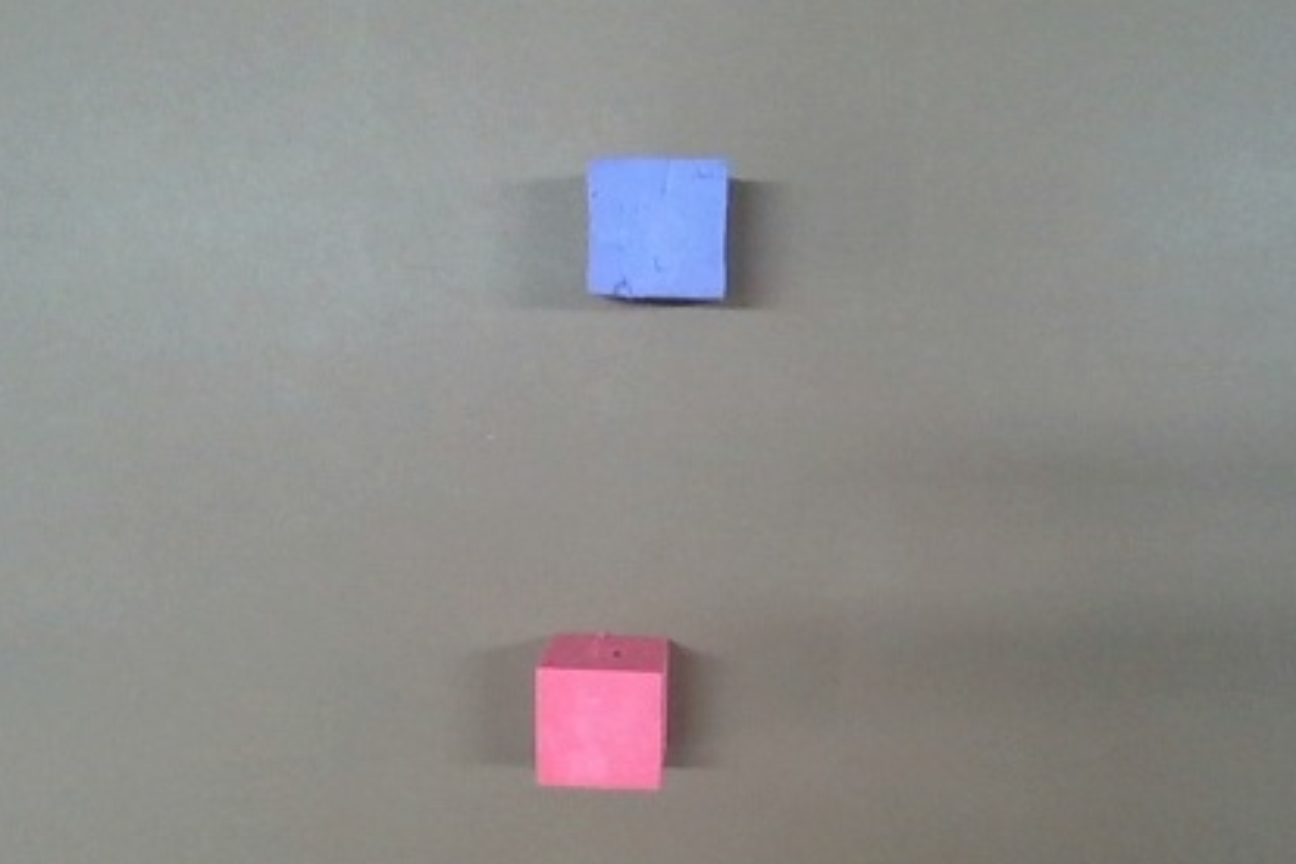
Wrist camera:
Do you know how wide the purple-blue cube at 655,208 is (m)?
Roughly 0.058 m.
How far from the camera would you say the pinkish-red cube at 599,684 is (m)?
It's 0.567 m away.
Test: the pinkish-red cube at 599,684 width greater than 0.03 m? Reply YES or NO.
YES
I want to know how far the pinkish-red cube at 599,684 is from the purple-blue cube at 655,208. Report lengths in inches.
It's about 8.5 in.
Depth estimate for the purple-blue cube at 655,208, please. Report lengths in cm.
Roughly 52.5 cm from the viewpoint.
